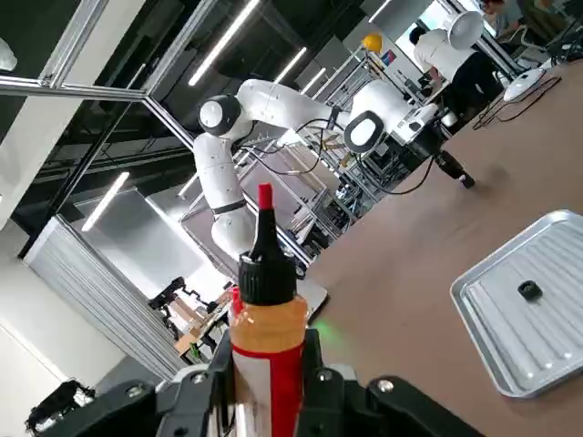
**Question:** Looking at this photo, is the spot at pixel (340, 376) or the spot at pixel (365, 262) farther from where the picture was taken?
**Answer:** The spot at pixel (365, 262)

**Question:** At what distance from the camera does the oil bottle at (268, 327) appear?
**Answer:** Approx. 12.1 cm

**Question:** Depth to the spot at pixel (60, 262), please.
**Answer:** Approx. 362.9 cm

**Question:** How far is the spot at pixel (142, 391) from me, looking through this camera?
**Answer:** Approx. 10.4 cm

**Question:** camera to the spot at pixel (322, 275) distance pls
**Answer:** Approx. 133.2 cm

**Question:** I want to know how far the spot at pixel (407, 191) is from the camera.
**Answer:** Approx. 129.1 cm

